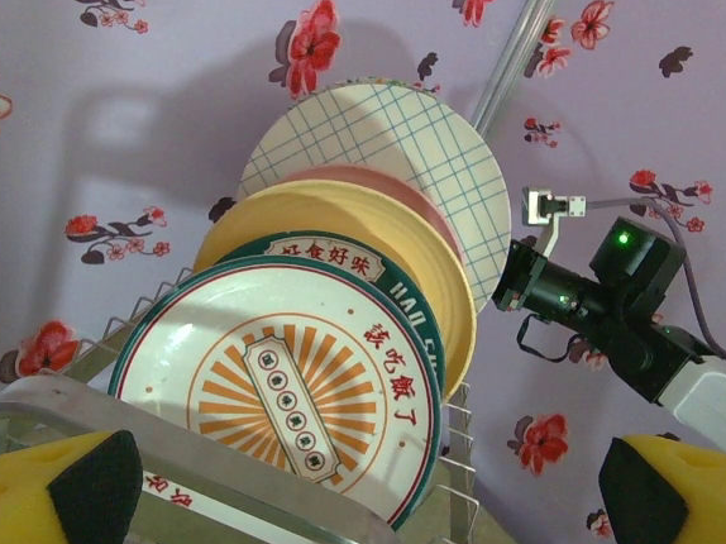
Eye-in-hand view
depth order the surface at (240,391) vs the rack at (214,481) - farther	the surface at (240,391)
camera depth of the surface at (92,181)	52 centimeters
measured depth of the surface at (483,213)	44 centimeters
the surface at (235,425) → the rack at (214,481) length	9 centimeters
